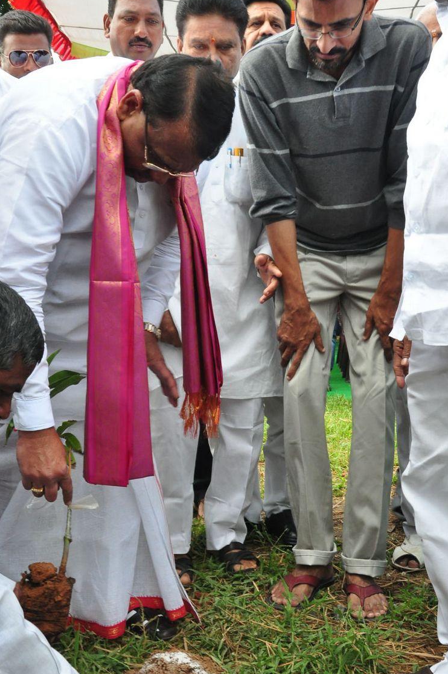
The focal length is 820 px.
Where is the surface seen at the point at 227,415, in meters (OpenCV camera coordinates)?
(0.02, 0.34, 3.57)

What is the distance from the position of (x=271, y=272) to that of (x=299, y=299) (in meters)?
0.16

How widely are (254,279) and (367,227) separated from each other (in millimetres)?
612

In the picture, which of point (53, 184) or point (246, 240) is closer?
point (53, 184)

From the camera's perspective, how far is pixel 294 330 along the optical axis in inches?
125

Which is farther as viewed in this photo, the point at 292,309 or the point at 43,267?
the point at 292,309

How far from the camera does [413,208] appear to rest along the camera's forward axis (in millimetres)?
2288

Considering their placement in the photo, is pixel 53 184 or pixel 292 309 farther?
pixel 292 309

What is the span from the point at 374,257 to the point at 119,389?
4.15 feet

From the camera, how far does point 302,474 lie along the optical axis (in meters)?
3.18

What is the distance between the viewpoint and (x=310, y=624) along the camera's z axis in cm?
289

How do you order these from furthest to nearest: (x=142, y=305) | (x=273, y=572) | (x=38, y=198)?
(x=273, y=572), (x=142, y=305), (x=38, y=198)

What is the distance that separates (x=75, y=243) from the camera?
2623 millimetres

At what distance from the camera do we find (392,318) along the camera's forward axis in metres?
3.11

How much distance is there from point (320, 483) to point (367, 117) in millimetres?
1404

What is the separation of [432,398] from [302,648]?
951 millimetres

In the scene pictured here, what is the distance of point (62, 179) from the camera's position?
2.36 meters

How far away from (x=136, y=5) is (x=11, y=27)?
90cm

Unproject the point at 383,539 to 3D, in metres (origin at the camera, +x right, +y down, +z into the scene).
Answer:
(0.60, 0.77, 3.13)

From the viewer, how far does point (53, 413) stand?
9.03 ft

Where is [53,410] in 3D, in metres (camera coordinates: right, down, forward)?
(-0.57, 0.25, 2.74)

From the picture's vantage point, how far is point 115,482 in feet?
8.14

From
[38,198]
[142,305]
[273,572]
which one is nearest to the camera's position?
[38,198]
